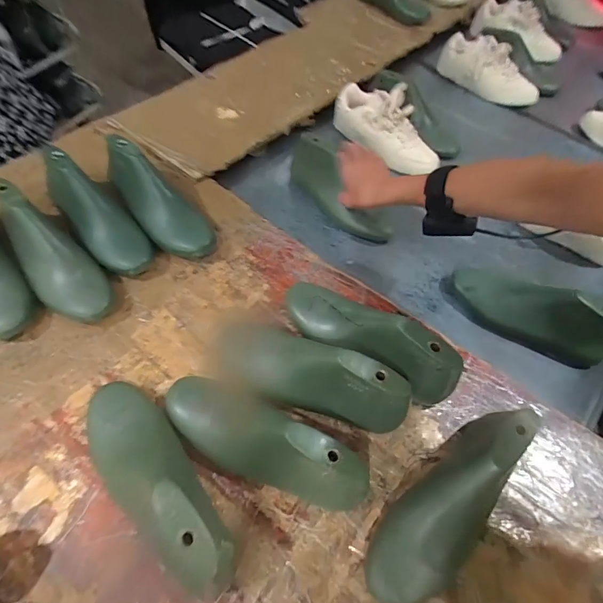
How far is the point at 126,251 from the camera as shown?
0.571 m

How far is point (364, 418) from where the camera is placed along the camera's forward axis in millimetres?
470

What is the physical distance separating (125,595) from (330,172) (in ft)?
2.091

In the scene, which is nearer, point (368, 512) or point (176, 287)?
point (368, 512)

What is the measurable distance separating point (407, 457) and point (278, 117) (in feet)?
2.520

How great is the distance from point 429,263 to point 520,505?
0.376 metres

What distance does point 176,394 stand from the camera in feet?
1.568

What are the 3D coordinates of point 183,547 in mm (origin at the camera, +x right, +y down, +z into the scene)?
(-101, 210, 339)

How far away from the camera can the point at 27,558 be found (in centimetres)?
40.1

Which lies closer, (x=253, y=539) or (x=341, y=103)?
(x=253, y=539)

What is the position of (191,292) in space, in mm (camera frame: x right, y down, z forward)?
(-161, -14, 583)

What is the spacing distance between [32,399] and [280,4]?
4.149 ft

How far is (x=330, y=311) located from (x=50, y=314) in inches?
14.95

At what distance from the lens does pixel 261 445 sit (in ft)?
1.341

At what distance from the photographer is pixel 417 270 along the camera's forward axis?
0.688 metres

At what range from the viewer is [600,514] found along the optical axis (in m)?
0.456

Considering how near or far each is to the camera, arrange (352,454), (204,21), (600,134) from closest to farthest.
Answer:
1. (352,454)
2. (600,134)
3. (204,21)

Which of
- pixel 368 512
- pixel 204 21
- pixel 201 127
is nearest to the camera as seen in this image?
pixel 368 512

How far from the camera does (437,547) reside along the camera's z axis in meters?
0.391

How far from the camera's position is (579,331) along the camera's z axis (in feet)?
1.909

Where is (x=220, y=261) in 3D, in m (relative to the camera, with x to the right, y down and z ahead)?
(-0.126, -0.062, 0.614)

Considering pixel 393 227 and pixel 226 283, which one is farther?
pixel 393 227

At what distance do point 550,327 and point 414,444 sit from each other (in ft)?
0.958
